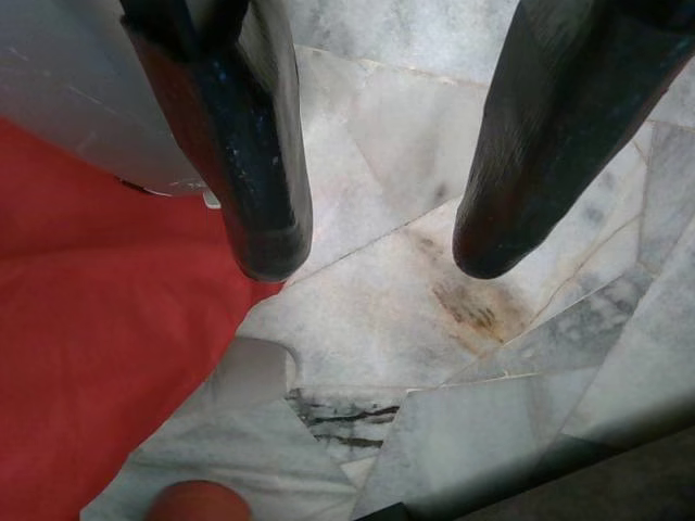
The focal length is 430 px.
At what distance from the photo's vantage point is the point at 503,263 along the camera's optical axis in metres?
0.090

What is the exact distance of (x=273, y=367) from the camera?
0.648 metres

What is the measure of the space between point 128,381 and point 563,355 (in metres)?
0.635

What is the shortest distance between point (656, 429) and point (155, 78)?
3.194 feet

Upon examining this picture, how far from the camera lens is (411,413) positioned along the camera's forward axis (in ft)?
2.409

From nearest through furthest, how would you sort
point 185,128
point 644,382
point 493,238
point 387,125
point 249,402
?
point 185,128
point 493,238
point 387,125
point 249,402
point 644,382

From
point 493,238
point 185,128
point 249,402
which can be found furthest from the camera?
point 249,402

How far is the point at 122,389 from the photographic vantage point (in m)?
0.363

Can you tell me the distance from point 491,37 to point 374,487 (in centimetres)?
76.2

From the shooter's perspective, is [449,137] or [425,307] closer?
[449,137]

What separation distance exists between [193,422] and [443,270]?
19.72 inches

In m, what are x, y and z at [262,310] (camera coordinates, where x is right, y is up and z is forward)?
(-0.133, -0.072, 0.655)

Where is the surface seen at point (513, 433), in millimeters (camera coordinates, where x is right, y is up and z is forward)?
(291, -302, 759)

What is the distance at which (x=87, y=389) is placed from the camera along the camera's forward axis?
33.5 cm

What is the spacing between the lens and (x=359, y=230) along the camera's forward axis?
0.611 metres

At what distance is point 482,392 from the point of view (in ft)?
2.367

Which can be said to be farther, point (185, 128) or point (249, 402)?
point (249, 402)

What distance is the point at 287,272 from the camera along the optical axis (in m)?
0.094

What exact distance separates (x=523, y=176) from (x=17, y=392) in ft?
1.172

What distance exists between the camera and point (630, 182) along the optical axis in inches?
23.49

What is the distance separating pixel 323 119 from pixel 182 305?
0.289 meters

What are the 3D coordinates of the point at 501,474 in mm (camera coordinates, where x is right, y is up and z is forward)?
(283, -395, 797)
